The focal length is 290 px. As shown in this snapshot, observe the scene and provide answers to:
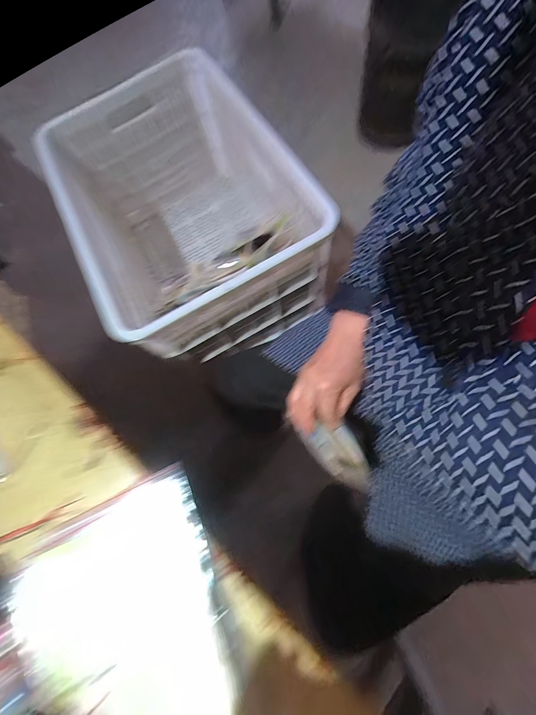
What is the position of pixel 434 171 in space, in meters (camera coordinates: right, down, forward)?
(0.123, -0.137, 0.212)

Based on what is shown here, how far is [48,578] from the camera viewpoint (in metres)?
0.27

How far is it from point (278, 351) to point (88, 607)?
39.8 centimetres

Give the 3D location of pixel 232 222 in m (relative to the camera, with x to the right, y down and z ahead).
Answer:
(-0.109, -0.422, 0.899)

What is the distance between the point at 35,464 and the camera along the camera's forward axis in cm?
32.6

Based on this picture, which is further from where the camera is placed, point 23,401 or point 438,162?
point 23,401

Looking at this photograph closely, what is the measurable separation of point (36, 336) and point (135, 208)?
95.2 centimetres

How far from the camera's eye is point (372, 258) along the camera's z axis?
1.185 feet

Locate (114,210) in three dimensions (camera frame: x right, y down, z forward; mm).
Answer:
(-453, -434, 853)

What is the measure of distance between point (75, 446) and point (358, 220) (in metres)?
1.16

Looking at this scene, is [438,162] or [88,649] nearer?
[438,162]

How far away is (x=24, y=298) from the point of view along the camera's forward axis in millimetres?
1272

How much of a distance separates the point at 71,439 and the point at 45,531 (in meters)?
0.09

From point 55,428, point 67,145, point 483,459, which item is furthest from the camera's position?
point 67,145

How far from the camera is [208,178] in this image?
0.92 metres

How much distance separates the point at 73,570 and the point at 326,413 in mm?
300

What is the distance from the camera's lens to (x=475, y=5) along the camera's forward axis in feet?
0.57

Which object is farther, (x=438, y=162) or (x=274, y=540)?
(x=274, y=540)

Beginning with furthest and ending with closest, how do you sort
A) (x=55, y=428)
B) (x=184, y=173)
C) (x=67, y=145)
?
(x=184, y=173), (x=67, y=145), (x=55, y=428)

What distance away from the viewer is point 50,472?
320mm

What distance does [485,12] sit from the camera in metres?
0.17

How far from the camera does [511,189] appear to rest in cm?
15.0

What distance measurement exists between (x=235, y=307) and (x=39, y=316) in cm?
130.4
